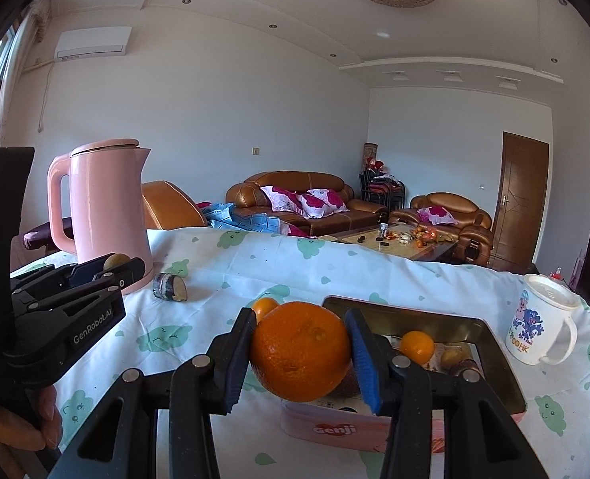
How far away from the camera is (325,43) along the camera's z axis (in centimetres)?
267.8

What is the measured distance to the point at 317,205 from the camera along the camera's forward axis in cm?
278.3

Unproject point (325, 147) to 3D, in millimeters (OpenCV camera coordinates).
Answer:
(484, -1471, 3699)

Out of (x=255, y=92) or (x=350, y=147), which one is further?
(x=350, y=147)

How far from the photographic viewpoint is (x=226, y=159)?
265.9 cm

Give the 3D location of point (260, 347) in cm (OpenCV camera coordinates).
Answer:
(-1.4, 4.4, 9.3)

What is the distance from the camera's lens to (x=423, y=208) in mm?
3255

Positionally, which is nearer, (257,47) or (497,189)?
(257,47)

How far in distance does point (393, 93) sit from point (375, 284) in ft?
16.152

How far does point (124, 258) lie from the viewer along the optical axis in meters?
0.169

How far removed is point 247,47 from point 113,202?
3.163 m

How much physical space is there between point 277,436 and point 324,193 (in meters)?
3.100

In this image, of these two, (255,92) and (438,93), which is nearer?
(255,92)

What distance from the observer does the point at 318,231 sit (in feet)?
7.979

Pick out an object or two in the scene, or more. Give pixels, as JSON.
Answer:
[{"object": "open pink tin box", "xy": [495, 335]}, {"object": "white printed mug", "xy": [539, 323]}]

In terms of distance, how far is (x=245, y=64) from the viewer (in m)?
2.419

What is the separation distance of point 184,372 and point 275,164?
326.7 centimetres

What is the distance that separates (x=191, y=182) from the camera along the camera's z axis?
7.963ft
